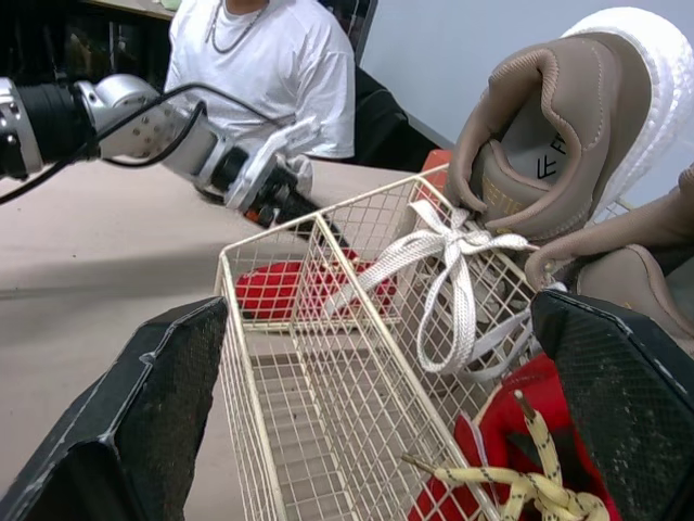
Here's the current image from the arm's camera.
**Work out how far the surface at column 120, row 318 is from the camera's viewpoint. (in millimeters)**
Looks like 346 mm.

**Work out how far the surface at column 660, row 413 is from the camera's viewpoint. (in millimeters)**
Looks like 63 mm.

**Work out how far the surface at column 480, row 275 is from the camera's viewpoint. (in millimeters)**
Looks like 234 mm.

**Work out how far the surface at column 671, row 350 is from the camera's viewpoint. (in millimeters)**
Looks like 67 mm.

